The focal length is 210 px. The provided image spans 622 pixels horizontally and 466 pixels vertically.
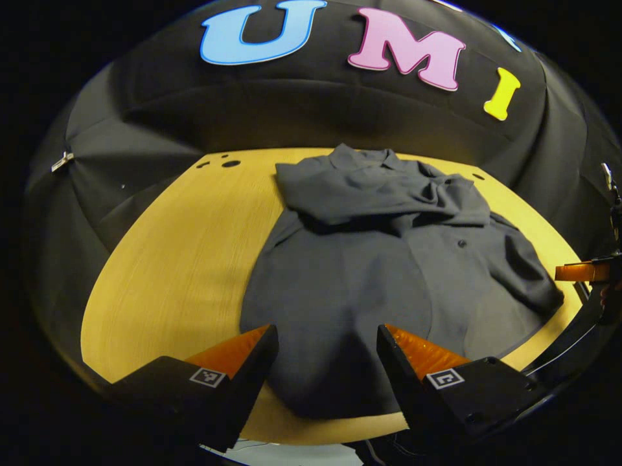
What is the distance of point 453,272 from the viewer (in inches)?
7.68

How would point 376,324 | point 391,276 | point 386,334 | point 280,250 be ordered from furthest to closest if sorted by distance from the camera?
1. point 280,250
2. point 391,276
3. point 376,324
4. point 386,334

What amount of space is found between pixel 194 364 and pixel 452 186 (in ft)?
1.29

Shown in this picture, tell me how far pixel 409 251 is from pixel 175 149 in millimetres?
733

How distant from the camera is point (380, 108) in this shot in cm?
47.0

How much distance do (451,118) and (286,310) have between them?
0.75 metres

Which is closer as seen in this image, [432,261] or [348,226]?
[432,261]

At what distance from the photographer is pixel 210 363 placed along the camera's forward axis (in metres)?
0.08

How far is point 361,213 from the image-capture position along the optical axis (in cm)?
24.5

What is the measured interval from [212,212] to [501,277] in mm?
439

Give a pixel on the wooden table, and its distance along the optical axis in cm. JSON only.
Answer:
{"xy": [174, 259], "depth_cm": 23.1}

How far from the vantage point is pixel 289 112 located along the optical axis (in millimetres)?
491

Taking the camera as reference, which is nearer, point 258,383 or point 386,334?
point 258,383

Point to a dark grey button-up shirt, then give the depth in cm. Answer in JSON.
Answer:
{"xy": [381, 259], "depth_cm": 21.5}

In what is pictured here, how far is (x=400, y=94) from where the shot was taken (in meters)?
0.42

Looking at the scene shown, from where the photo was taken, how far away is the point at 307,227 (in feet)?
0.87

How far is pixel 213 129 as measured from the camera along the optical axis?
1.677 feet

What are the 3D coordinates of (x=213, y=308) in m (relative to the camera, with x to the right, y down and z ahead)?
(-0.099, 0.084, 0.179)

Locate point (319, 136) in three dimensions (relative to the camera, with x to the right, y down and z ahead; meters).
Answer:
(0.021, -0.336, 0.570)
